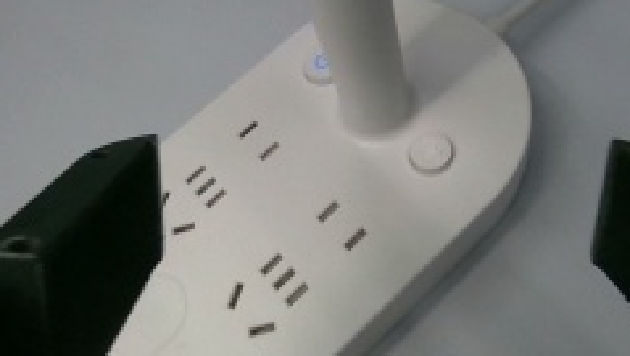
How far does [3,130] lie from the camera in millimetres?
272

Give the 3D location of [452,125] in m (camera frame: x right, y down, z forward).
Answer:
(0.045, -0.017, 0.187)

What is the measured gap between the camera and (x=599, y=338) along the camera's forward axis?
0.180 metres

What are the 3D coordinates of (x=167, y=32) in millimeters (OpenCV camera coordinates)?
(-72, -71, 273)

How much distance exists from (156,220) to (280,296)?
8.7cm

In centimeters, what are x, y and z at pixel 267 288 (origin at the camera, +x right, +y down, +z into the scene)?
(-1.4, 3.3, 17.9)

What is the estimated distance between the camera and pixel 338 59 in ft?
0.510

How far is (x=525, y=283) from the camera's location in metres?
0.192

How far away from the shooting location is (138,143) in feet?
0.297

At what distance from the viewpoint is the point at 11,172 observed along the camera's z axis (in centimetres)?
26.0

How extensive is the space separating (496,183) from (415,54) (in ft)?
0.184

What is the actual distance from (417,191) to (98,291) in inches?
4.70

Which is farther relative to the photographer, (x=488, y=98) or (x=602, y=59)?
(x=602, y=59)

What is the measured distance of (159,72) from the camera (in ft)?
0.867

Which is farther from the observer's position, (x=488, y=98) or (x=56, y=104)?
(x=56, y=104)

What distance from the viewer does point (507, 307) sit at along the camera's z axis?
0.190m

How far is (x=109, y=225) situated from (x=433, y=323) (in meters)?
0.138

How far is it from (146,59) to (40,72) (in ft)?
0.189

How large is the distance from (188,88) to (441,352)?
152mm

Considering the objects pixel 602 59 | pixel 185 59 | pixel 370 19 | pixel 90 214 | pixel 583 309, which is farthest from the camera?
pixel 185 59

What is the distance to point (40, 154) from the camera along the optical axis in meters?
0.261

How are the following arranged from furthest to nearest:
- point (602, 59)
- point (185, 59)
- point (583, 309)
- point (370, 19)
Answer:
1. point (185, 59)
2. point (602, 59)
3. point (583, 309)
4. point (370, 19)

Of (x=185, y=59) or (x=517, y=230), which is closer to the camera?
(x=517, y=230)
